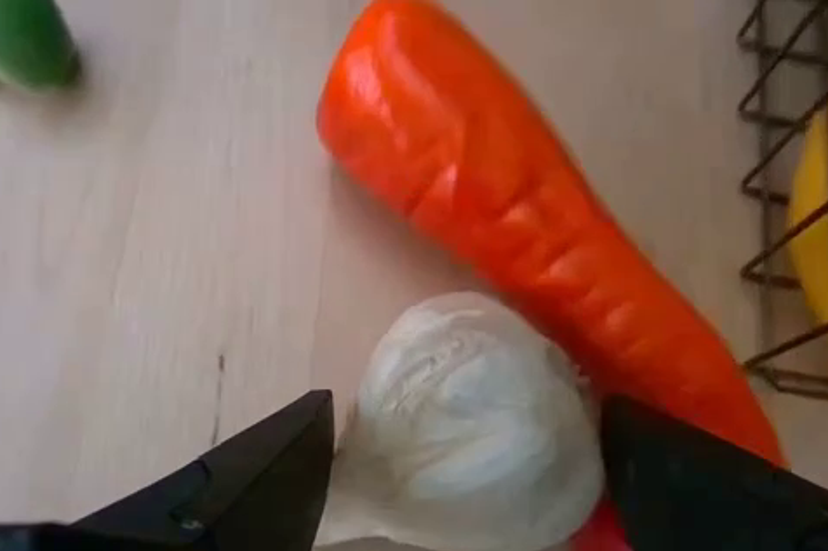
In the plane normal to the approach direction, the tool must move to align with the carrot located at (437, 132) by 7 mm to the left and 52 mm up.
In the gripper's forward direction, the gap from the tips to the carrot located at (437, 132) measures 14 mm.
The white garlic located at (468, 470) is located 22 mm from the end effector's fingertips.
